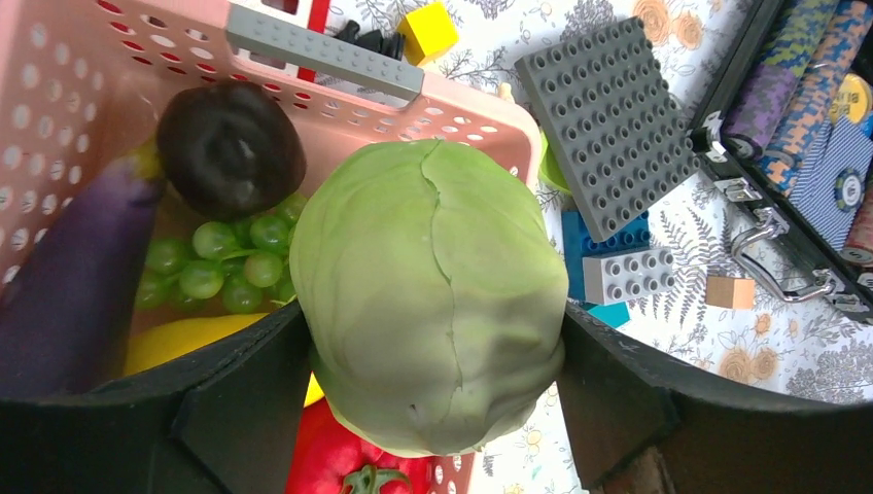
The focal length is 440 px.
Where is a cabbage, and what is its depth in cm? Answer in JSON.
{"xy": [428, 273], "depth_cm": 9.9}
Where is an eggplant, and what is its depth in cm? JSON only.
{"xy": [71, 292], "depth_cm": 15.7}
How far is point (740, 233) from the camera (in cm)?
37.3
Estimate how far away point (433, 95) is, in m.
0.20
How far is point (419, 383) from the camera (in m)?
0.10
